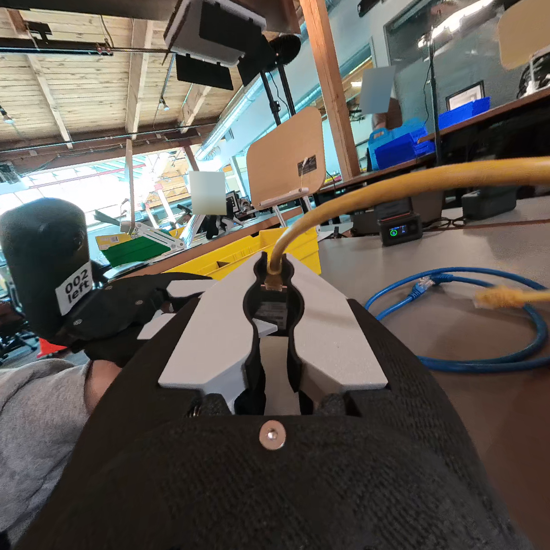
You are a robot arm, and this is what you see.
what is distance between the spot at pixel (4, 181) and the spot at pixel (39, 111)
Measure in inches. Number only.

53

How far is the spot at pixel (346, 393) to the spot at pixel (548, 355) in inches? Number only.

8

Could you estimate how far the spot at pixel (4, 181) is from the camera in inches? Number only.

159

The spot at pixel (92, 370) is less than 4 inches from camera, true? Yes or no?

No

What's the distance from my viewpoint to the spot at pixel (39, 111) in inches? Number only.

155

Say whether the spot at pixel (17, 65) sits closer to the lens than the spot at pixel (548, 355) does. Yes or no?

No

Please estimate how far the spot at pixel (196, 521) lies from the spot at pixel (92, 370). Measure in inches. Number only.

8

